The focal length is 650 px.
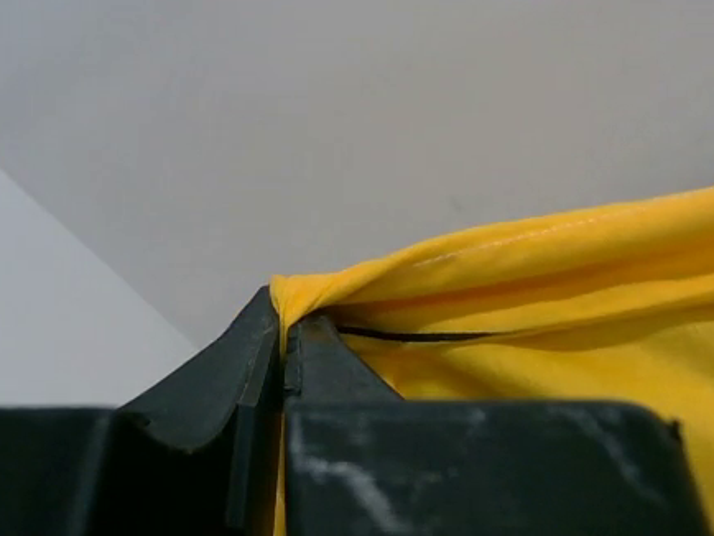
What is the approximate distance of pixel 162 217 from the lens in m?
0.69

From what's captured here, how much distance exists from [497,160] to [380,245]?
166 mm

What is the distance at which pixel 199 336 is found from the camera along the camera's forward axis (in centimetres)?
80.9

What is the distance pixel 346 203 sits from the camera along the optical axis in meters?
0.72

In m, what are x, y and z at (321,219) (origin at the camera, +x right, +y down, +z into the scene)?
(-0.041, -0.056, 0.733)

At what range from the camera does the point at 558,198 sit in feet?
2.54

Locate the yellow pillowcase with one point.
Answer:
[604, 321]

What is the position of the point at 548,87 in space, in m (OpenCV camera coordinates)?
(0.203, -0.191, 0.685)

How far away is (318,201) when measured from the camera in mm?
717

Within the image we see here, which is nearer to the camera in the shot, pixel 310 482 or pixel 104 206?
pixel 310 482

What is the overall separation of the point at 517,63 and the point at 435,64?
0.09m

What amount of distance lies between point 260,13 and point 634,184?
1.597 ft

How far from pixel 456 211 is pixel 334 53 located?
0.807 feet

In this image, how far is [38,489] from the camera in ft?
0.10

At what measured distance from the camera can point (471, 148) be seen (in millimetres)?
713

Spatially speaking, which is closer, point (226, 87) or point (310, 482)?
point (310, 482)

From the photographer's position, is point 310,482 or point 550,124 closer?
point 310,482

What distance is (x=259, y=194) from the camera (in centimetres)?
69.7
